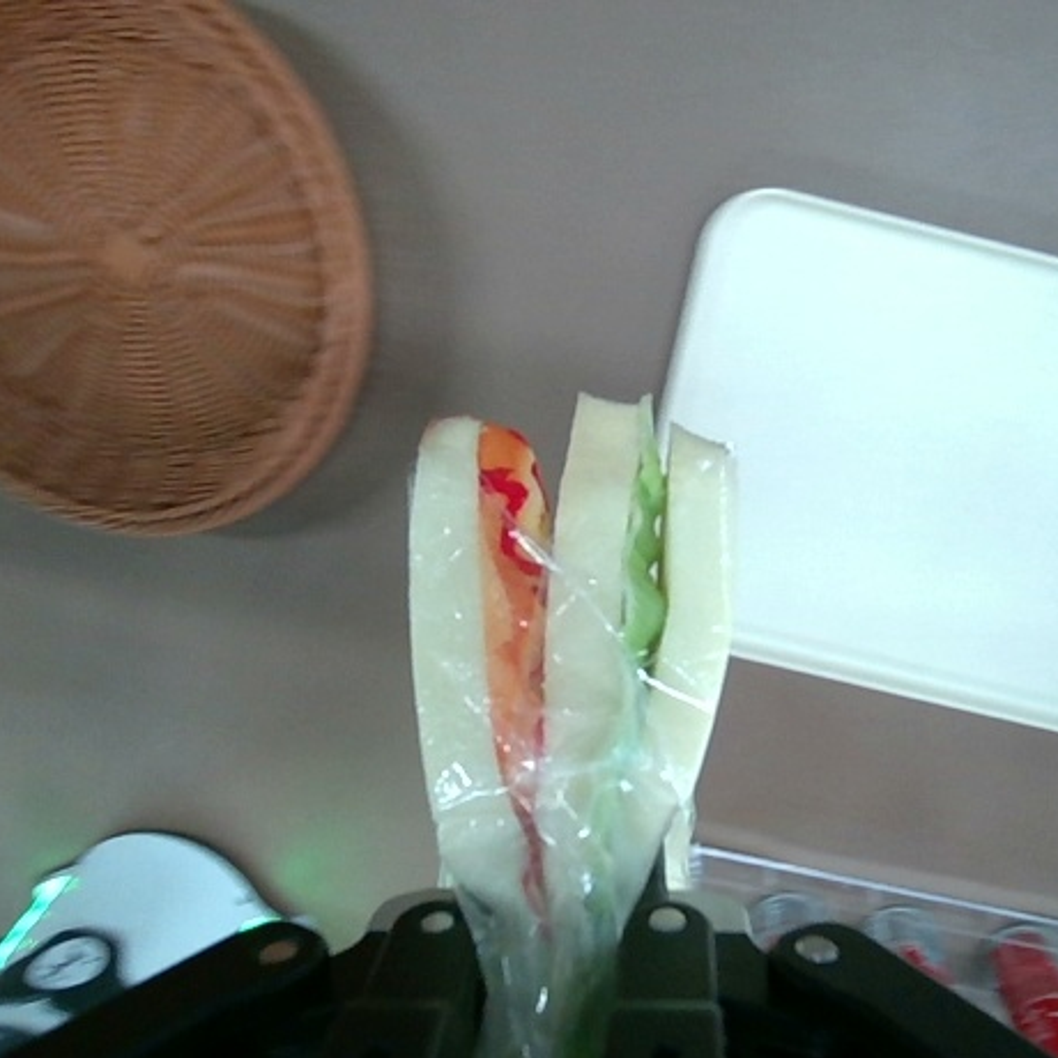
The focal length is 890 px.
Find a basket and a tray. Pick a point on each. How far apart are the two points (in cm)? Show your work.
Basket: pixel (111, 267), depth ≈ 49.4 cm
Tray: pixel (1008, 474), depth ≈ 50.9 cm
Difference in the image plane ≈ 51.8 cm
Depth difference = 50.9 − 49.4 = 1.5 cm
Total distance = √(difference in the image plane² + depth difference²) = √(51.8² + 1.5²) = 51.8 cm
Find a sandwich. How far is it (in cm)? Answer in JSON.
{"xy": [566, 691], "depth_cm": 13.3}
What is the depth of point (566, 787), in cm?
12.7
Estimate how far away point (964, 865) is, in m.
0.610
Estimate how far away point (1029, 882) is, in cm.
61.2
